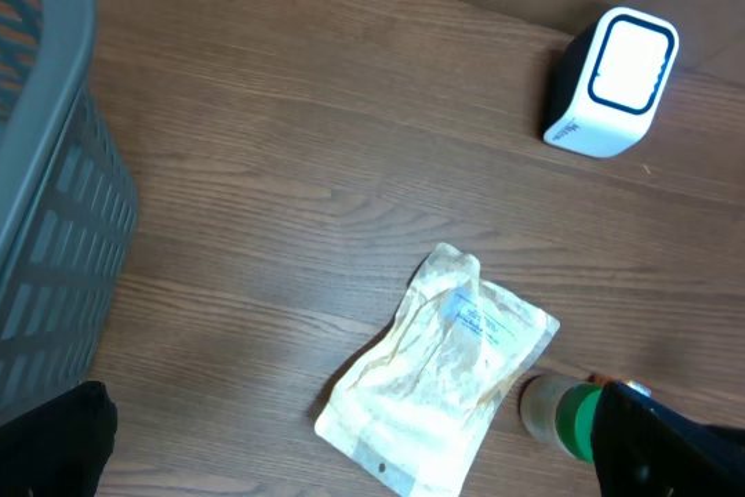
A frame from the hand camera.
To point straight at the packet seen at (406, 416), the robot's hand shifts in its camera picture down.
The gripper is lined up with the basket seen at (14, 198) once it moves 11.2 centimeters left and 2.0 centimeters up.
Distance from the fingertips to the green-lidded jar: 37.0 centimeters.
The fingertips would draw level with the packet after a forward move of 23.0 centimeters.
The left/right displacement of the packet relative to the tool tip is 6.7 centimeters right.
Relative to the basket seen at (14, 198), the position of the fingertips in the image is lower.
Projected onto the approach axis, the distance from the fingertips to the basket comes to 7.8 centimeters.
